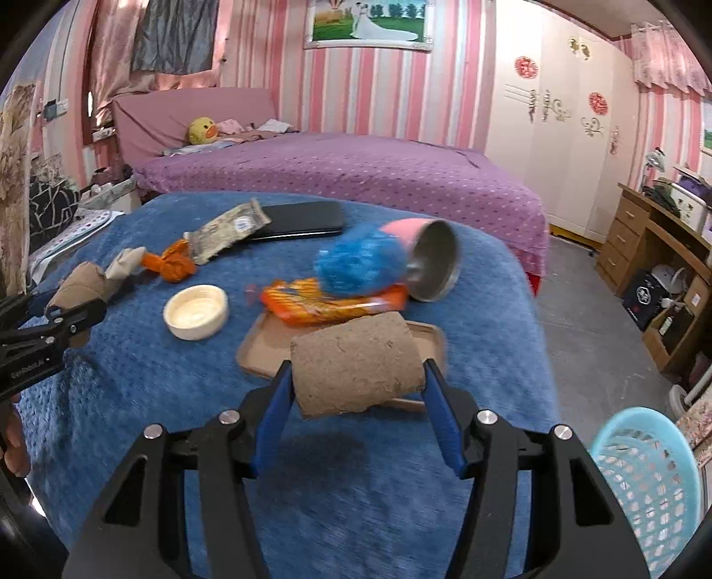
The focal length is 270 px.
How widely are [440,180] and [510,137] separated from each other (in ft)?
4.974

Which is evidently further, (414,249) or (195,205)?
(195,205)

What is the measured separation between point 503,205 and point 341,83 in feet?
8.012

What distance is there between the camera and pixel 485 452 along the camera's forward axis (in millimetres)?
60

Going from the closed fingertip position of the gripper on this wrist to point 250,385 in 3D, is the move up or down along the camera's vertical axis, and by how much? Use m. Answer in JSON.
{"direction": "down", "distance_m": 0.029}

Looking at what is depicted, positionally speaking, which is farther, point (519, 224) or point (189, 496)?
point (519, 224)

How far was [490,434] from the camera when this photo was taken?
0.065 meters

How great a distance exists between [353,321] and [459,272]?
0.659 ft

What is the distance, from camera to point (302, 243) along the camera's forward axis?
345 mm

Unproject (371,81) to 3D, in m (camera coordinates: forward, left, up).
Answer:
(2.171, -0.153, 2.135)

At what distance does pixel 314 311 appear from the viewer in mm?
207

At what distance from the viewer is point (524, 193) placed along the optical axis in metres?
0.844

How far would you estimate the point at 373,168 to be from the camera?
925 mm

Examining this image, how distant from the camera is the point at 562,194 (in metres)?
1.793

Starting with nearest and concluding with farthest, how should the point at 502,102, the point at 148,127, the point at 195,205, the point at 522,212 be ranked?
the point at 195,205 < the point at 522,212 < the point at 148,127 < the point at 502,102

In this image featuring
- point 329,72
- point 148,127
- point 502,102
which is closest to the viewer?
point 148,127

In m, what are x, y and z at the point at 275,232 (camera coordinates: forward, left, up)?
(0.346, 0.107, 0.079)

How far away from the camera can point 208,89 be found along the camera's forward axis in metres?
1.555

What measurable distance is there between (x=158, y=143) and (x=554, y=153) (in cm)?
300.7

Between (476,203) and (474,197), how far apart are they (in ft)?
0.071

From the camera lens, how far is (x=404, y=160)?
1018 mm

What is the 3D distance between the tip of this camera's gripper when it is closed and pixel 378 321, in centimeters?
2.5

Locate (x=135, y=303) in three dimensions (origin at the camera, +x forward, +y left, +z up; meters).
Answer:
(0.233, 0.248, -0.012)

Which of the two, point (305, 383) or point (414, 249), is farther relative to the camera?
point (414, 249)

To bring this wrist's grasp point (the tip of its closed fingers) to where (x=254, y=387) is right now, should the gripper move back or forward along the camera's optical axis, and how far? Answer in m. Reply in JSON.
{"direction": "forward", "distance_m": 0.046}

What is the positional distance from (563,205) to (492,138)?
35.13 inches

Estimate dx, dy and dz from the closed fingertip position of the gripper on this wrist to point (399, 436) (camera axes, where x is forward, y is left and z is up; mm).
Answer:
(23, -25, -52)
